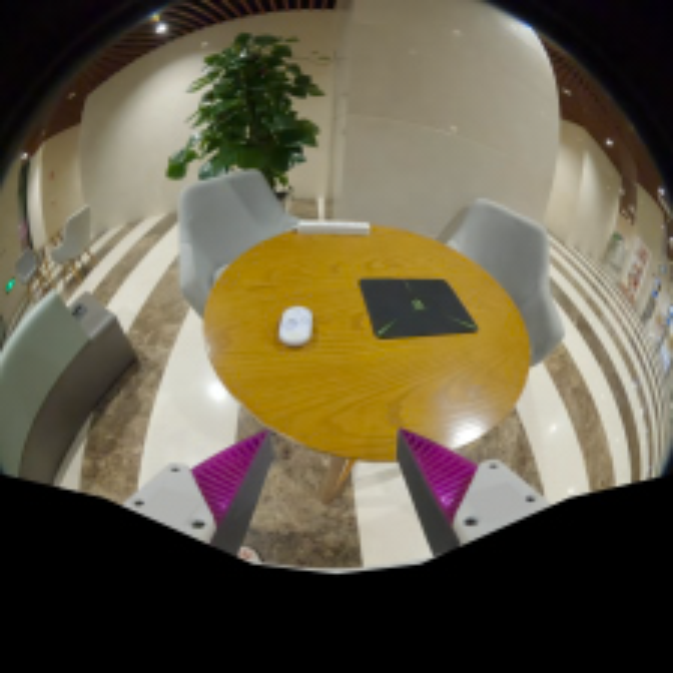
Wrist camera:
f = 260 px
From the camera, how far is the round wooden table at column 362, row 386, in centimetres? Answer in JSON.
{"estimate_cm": 42.4}
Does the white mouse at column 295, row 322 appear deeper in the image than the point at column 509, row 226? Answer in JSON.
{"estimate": false}
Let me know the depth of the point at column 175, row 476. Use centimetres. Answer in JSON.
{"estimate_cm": 8.5}
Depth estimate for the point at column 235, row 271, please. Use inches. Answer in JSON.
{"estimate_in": 25.4}
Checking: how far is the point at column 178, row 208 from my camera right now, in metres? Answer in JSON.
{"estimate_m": 1.019}
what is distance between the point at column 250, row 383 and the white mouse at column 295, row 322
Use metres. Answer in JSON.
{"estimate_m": 0.139}
